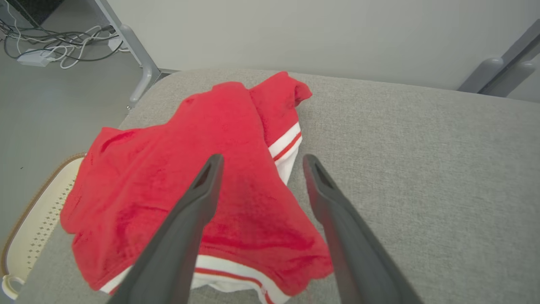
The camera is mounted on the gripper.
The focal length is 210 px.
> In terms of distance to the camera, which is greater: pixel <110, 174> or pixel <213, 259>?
pixel <110, 174>
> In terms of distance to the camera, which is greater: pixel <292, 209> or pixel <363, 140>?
pixel <363, 140>
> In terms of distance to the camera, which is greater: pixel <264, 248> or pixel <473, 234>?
pixel <473, 234>
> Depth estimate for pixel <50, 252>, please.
19.3 cm
